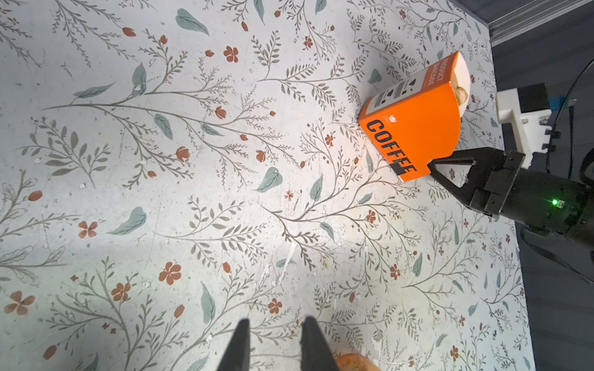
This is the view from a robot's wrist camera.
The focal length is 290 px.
(1) Between the surface at (1, 190) and the surface at (508, 8), which is further from where the shot was taken?
Solution: the surface at (508, 8)
(2) Based on this photo, what's the distance between the surface at (1, 190) and the surface at (373, 124)?
Solution: approximately 0.353 m
(3) Now determine: the surface at (176, 186) or the surface at (339, 26), which is farther from the camera?
Solution: the surface at (339, 26)
(4) At what distance from the camera does the surface at (88, 243) appear?
Solution: approximately 0.199 m
(5) How far off is the surface at (577, 117) from whoever took this picture?
Solution: approximately 0.599 m
(6) how far is the surface at (176, 186) from the surface at (577, 117) in real life
Solution: approximately 0.752 m
